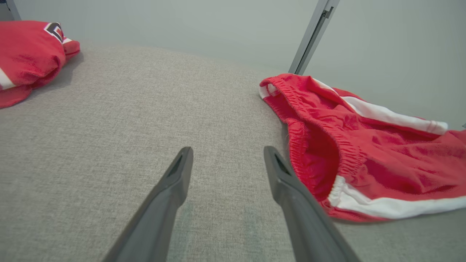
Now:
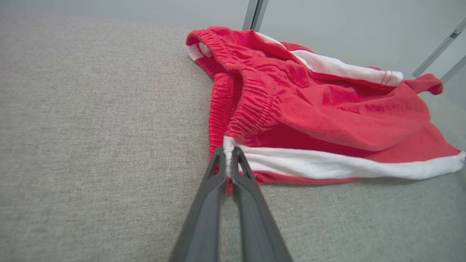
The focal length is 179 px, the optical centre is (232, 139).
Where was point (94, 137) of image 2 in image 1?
[201, 148]
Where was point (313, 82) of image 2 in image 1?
[361, 126]
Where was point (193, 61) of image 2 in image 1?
[262, 98]
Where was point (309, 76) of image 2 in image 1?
[359, 121]
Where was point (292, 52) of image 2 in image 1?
[342, 98]
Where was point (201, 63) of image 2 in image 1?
[269, 101]
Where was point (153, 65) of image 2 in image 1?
[232, 99]
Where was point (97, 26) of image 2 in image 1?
[187, 62]
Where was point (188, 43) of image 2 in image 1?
[261, 85]
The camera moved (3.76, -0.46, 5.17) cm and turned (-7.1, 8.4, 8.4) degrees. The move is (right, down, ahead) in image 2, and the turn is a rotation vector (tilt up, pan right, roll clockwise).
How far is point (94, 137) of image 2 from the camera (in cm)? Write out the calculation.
In image 1: (201, 148)
Lens distortion: small
Corrected for the turn = (201, 148) rotated by (7.1, -8.4, -8.4) degrees = (173, 132)
Parallax in x = 173 - 94 = 79 px
Pixels from centre = 173 - 232 = -59 px
Depth = (focal length * move right - pixels from centre * move ahead) / parallax = (179 * 3.76 - (-59) * 5.17) / 79 = (673.04 - (-305.03)) / 79 = 978.07 / 79 = 12.4 cm
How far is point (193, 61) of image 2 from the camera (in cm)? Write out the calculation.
In image 1: (262, 98)
Lens distortion: small
Corrected for the turn = (262, 98) rotated by (7.1, -8.4, -8.4) degrees = (228, 72)
Parallax in x = 228 - 193 = 35 px
Pixels from centre = 228 - 232 = -4 px
Depth = (focal length * move right - pixels from centre * move ahead) / parallax = (179 * 3.76 - (-4) * 5.17) / 35 = (673.04 - (-20.68)) / 35 = 693.72 / 35 = 19.8 cm
